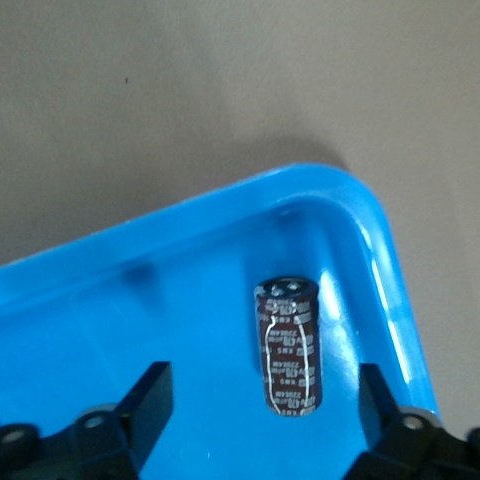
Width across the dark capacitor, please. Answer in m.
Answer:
0.027 m
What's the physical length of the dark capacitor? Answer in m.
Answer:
0.068 m
